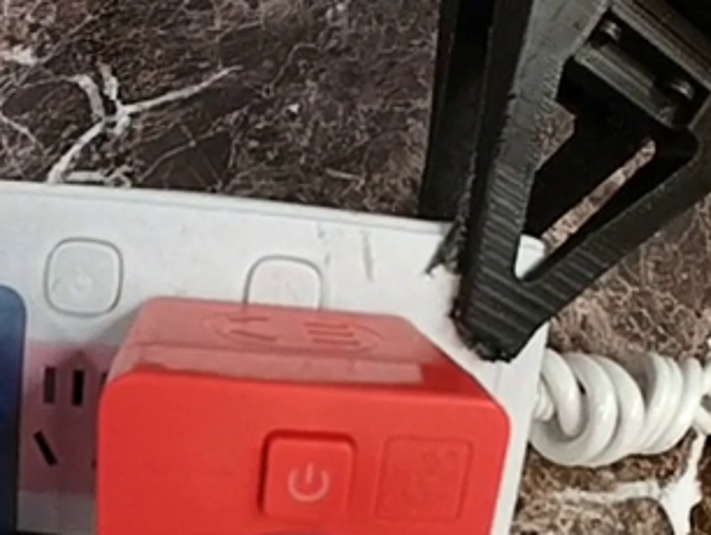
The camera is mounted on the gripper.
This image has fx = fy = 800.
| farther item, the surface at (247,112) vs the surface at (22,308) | the surface at (247,112) |
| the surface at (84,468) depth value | 15.9 centimetres |
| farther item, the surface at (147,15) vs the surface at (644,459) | the surface at (147,15) |
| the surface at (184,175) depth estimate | 24.8 centimetres |
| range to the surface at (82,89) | 25.9 centimetres |
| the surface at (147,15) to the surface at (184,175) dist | 7.9 centimetres |
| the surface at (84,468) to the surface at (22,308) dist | 3.7 centimetres |
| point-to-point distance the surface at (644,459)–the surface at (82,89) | 21.9 centimetres |
